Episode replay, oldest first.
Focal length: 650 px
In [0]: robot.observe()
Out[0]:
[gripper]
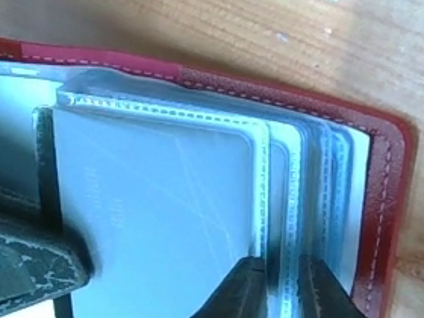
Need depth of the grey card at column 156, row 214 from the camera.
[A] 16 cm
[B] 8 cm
A
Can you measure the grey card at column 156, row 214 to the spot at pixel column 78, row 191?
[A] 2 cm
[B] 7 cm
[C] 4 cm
A
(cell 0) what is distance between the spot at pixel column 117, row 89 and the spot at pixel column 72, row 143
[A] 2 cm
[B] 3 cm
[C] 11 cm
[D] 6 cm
A
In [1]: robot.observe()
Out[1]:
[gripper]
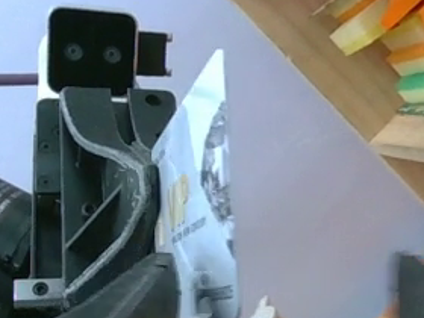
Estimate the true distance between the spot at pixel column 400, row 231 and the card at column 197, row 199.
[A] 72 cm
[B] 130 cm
A
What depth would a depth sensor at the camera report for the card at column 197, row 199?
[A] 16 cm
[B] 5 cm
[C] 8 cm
A
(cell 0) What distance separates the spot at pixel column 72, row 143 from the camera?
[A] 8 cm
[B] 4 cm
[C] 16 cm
C
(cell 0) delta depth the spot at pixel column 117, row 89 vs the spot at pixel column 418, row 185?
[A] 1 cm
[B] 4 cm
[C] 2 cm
C
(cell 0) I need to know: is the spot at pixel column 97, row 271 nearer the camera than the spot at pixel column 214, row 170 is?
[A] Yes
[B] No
B
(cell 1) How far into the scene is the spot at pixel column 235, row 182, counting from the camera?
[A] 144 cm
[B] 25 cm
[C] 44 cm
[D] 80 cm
D
